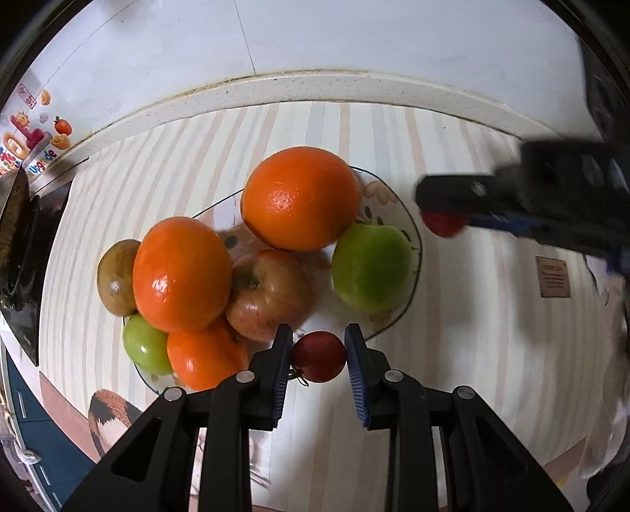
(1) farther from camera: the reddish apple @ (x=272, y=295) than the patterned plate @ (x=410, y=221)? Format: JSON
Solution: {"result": false}
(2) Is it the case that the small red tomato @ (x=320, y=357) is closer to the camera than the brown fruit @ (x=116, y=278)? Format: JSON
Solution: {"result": true}
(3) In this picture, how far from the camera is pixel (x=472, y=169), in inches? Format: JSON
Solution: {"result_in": 8.9}
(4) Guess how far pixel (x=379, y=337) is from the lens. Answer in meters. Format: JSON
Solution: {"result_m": 0.185}
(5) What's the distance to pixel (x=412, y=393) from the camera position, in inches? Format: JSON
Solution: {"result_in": 2.6}
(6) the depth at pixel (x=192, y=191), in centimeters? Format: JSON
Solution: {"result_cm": 24.0}
